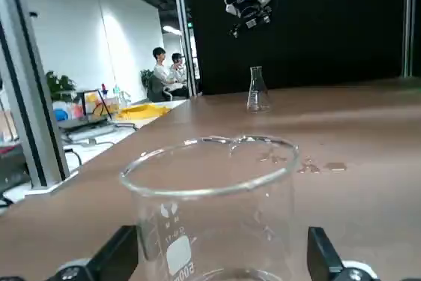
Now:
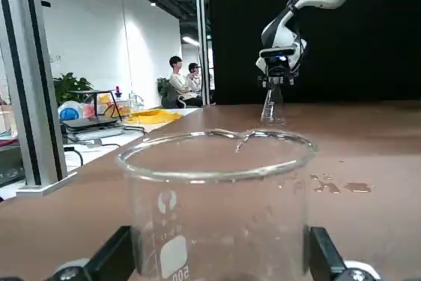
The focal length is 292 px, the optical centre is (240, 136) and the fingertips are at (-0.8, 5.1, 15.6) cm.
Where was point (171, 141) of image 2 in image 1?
[165, 152]
